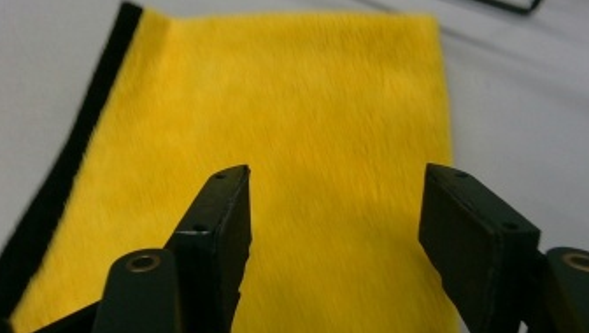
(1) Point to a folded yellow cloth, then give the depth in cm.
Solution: x=283, y=176, 14.8 centimeters
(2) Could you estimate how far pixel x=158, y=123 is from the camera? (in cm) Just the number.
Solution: 17.6
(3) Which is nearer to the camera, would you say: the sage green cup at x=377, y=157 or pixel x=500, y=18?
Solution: sage green cup not found
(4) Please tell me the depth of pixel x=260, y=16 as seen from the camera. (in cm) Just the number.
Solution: 20.0
